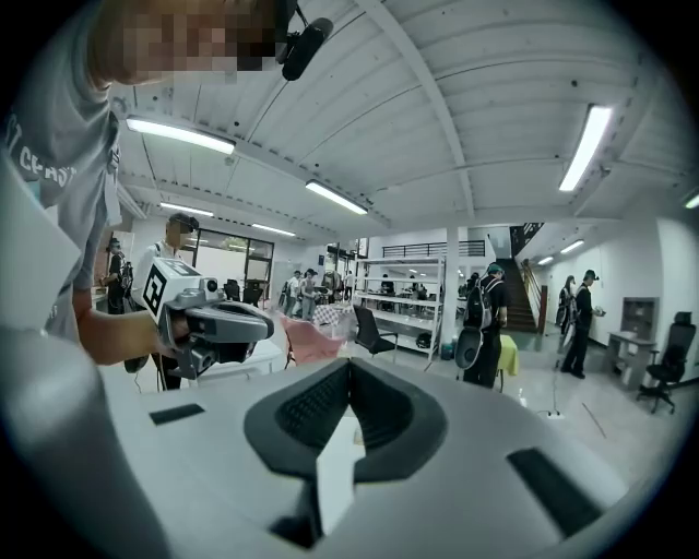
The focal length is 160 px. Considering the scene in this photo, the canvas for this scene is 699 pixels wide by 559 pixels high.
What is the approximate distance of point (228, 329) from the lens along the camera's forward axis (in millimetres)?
149

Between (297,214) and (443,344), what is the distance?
422.7 cm

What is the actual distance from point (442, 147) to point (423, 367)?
298.1 centimetres

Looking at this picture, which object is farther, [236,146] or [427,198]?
[427,198]

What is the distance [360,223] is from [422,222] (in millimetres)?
1499

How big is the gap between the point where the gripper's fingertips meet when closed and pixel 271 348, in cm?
109.2

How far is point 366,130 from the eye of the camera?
1.391 metres

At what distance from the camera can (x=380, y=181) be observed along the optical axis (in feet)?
7.636

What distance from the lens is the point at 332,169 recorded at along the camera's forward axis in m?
2.121

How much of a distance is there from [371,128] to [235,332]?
6.642ft

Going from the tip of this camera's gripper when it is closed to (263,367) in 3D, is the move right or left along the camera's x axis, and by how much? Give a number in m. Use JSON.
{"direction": "left", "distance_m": 0.602}

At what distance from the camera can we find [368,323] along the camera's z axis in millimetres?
2052

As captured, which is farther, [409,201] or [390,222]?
[390,222]

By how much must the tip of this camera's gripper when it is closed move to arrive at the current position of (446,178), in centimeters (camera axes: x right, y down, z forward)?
(138.7, -144.8, 184.8)

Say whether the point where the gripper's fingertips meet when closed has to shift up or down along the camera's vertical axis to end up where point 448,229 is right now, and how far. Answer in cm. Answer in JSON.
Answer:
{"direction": "up", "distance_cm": 98.2}

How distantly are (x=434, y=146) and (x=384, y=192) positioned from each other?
1.223m

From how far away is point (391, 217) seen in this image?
361.4 centimetres

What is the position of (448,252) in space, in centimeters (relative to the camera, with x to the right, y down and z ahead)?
(192.4, -45.8, 291.4)

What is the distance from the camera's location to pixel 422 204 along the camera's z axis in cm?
283.4

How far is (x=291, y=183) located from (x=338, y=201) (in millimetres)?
940

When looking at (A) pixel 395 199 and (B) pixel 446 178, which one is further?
(A) pixel 395 199

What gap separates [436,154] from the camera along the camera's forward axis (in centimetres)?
155.7

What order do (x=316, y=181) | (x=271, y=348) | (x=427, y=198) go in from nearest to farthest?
(x=271, y=348)
(x=316, y=181)
(x=427, y=198)

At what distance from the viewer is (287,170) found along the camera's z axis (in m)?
1.931

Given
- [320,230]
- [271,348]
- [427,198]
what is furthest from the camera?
[320,230]

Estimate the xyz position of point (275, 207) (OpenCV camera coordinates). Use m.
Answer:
(-1.703, -1.585, 3.486)

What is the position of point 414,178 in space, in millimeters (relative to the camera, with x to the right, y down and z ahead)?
(945, -1420, 2100)
